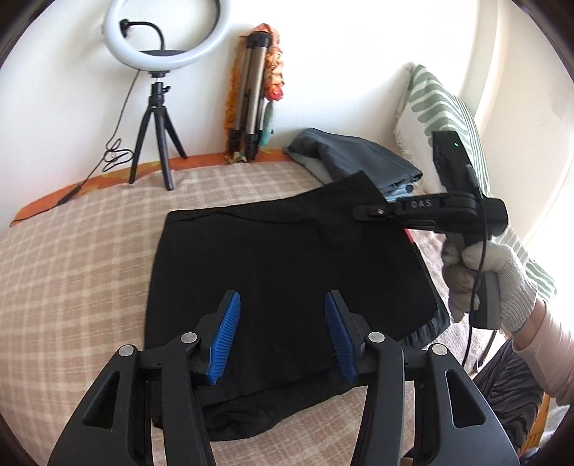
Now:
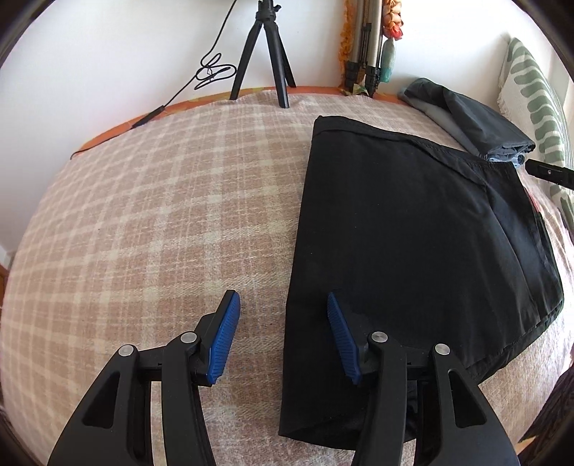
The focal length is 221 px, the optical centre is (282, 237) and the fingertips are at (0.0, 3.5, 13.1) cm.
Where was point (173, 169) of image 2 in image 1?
[88, 257]
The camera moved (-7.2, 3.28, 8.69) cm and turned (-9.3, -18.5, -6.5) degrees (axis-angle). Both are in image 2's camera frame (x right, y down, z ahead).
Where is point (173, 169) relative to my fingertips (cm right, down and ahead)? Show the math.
Match in image 1: (88, 257)
Lens distortion: too large to triangulate
Depth by eye ≈ 20.9 cm
Right of the camera ≈ -11.7 cm
Down from the camera ≈ -7.3 cm
Offset = (right, down, depth) − fingertips = (-11.7, -7.3, 20.9) − (0.0, 3.5, 13.1) = (-11.7, -10.8, 7.8) cm
Between the fingers? no
